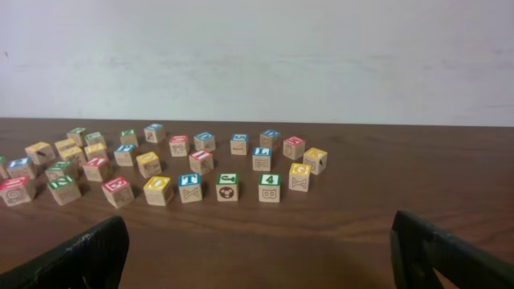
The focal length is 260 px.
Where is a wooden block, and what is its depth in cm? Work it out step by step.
Pixel: (17, 188)
Edge pixels: (15, 178), (20, 203)
Apparent size = sqrt((20 - 15)^2 + (203 - 178)^2) = 25 px
True size: about 3.7 cm
Distance from the camera = focal length * true size / apparent size = 260 * 3.7 / 25 = 38.5 cm
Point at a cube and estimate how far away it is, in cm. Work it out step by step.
Pixel: (315, 156)
Edge pixels: (313, 173), (316, 148)
Apparent size = sqrt((316 - 313)^2 + (173 - 148)^2) = 25 px
True size: about 4.2 cm
Distance from the camera = focal length * true size / apparent size = 260 * 4.2 / 25 = 43.7 cm
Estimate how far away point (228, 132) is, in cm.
59.0
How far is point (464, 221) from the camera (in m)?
0.34
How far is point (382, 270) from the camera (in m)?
0.28
